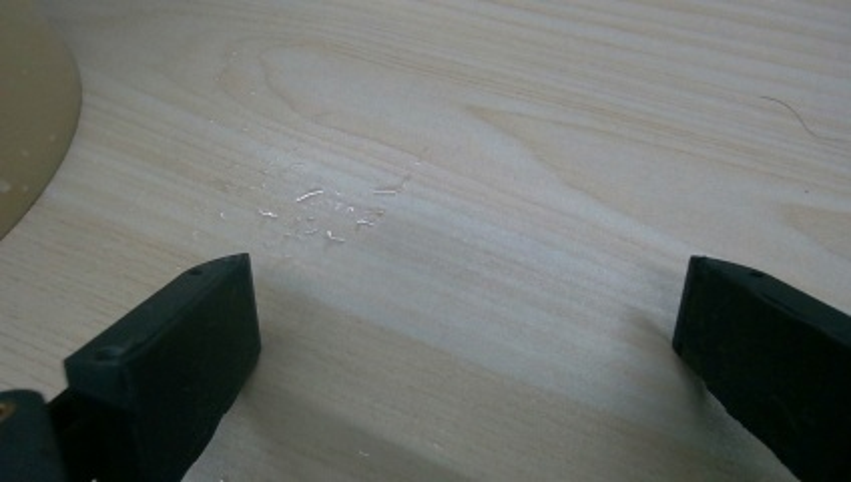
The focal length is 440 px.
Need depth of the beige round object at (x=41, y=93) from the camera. 12.0 cm
